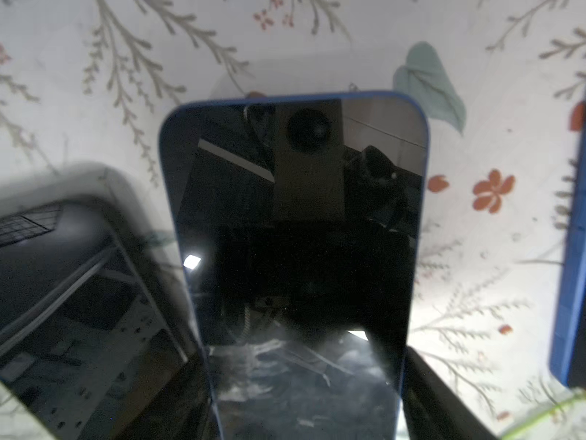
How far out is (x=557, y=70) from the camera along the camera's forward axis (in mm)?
81

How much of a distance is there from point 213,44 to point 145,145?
0.121 ft

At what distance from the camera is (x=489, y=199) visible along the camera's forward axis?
9.4 cm

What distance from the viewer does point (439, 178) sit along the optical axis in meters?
0.091

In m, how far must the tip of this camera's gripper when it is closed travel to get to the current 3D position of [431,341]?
0.067

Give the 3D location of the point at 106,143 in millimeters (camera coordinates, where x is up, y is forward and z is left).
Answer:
(23, 82, 60)

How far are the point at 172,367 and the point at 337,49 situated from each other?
0.129 meters

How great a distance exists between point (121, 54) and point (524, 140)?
0.138 meters

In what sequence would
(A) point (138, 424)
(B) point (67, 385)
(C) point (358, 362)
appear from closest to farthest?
(A) point (138, 424) → (C) point (358, 362) → (B) point (67, 385)

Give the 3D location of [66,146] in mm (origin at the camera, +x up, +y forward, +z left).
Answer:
(22, 82, 73)

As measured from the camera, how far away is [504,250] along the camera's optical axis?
0.334ft

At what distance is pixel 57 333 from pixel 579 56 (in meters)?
0.208

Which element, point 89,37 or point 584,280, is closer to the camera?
point 89,37

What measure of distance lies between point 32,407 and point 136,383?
0.044m

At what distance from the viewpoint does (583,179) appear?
0.089 m

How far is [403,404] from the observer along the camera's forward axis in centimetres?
8.8

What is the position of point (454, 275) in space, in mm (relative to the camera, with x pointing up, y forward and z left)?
(-23, 105, -71)

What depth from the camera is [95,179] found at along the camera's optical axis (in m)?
0.086

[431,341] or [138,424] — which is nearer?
[138,424]

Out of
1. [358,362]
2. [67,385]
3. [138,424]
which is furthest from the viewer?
[67,385]

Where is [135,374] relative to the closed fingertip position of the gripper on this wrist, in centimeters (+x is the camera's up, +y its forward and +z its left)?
(-0.9, 1.0, 6.9)

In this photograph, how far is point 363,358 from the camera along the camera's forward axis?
0.274 feet

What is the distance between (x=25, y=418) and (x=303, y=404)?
0.432 ft

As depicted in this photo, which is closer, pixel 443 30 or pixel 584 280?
pixel 443 30

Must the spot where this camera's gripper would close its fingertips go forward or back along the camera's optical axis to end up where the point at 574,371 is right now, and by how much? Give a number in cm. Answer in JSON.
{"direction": "forward", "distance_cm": 2.3}

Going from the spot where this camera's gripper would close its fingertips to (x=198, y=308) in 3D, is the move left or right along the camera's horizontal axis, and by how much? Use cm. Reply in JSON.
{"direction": "left", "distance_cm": 3.4}

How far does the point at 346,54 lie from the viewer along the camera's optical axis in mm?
77
